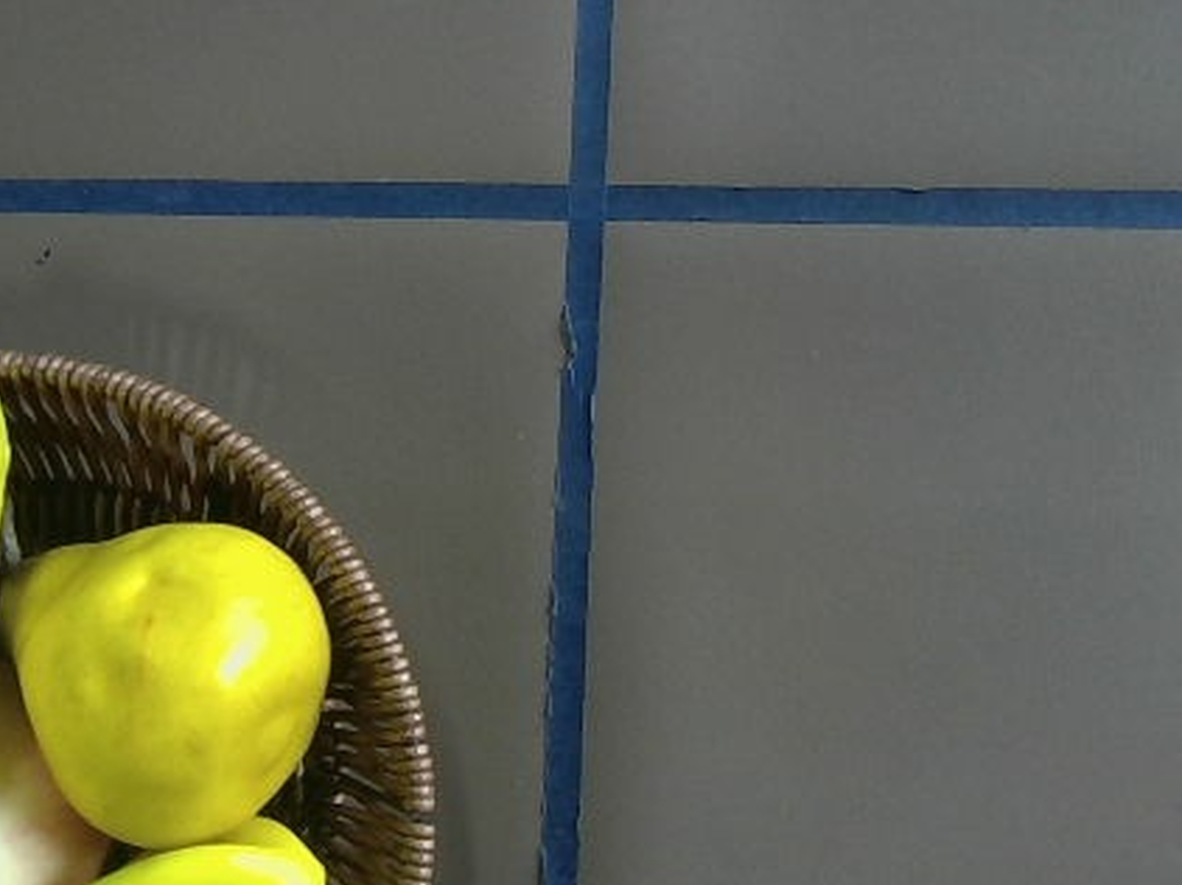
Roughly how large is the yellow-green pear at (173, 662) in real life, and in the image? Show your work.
Physical size: about 7.3 cm
Opposite edges: (140, 531), (217, 835)
Apparent size = sqrt((217 - 140)^2 + (835 - 531)^2) = 314 px
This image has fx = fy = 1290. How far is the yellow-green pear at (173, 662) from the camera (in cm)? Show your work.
Distance from the camera = focal length * physical size / apparent size = 1290 * 7.3 / 314 = 30.0 cm
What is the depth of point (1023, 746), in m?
0.340
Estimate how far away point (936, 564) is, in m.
0.344
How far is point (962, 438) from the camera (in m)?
0.344
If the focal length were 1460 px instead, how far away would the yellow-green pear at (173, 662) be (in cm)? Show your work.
Distance from the camera = focal length * physical size / apparent size = 1460 * 7.3 / 314 = 33.9 cm
